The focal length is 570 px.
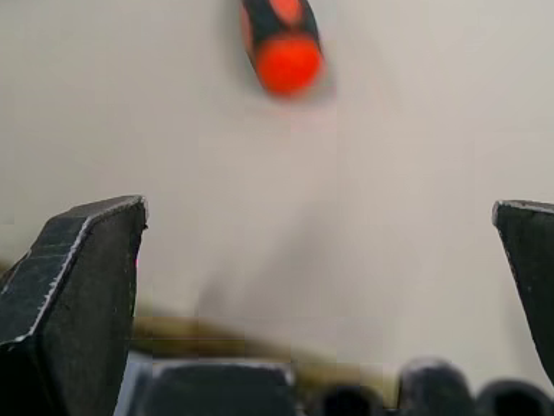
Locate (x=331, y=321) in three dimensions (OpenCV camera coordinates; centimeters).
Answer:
(1.4, 2.9, 14.4)

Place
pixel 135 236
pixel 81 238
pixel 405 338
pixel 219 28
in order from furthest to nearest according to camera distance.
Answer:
1. pixel 219 28
2. pixel 405 338
3. pixel 135 236
4. pixel 81 238

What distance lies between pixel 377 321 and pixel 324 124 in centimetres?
7.5

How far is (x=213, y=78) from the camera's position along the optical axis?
0.20m

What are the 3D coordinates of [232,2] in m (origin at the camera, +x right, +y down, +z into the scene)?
(-0.018, -0.086, 0.234)

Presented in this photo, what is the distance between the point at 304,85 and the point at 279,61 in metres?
0.01

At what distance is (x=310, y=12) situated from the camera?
204mm

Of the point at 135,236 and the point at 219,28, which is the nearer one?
the point at 135,236

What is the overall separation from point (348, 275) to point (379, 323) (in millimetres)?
16

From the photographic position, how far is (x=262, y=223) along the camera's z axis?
0.531 ft

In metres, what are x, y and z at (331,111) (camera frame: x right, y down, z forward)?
(0.019, -0.034, 0.197)

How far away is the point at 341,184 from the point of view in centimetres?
17.6

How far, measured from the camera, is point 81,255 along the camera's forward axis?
0.07 metres

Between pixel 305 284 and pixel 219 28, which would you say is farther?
pixel 219 28

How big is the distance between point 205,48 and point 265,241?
0.09 meters

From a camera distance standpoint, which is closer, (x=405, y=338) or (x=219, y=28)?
(x=405, y=338)

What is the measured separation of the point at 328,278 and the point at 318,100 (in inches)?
2.95

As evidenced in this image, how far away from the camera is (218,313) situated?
14.2 cm

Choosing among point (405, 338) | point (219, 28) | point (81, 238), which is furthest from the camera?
point (219, 28)

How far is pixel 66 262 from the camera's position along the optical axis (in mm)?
69

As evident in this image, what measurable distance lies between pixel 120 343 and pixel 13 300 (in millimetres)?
22

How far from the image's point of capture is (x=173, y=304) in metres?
0.14

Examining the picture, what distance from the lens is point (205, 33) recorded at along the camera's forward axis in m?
0.22
